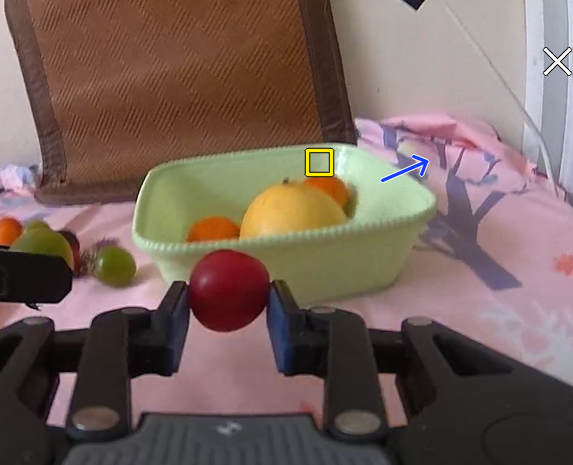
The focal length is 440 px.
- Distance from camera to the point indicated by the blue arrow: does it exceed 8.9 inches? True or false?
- true
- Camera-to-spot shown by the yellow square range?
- ~15.0 inches
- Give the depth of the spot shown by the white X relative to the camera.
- ~17.6 inches
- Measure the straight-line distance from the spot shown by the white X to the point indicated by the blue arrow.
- ~8.9 inches
